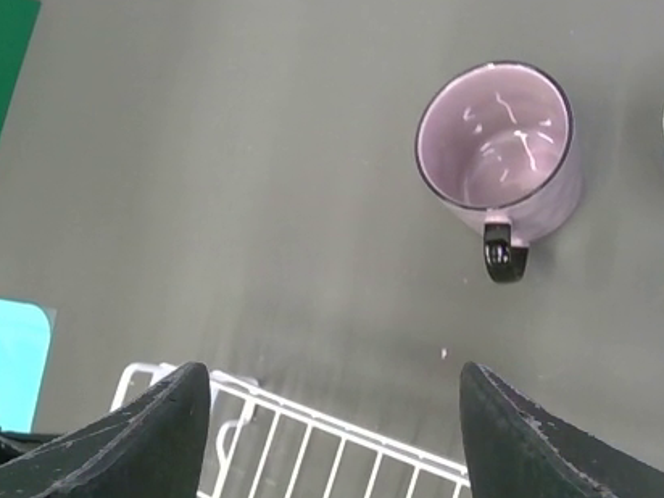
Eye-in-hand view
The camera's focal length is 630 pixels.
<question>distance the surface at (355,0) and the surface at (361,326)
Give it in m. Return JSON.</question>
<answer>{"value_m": 0.272}</answer>
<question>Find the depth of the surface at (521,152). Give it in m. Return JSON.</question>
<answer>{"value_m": 0.434}</answer>
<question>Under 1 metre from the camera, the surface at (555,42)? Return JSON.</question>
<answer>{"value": true}</answer>
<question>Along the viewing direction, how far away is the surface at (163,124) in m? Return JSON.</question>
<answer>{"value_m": 0.600}</answer>
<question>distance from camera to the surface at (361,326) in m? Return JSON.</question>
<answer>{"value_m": 0.456}</answer>
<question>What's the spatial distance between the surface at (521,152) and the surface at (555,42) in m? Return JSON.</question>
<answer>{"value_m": 0.083}</answer>
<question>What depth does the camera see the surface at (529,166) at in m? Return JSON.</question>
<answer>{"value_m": 0.428}</answer>
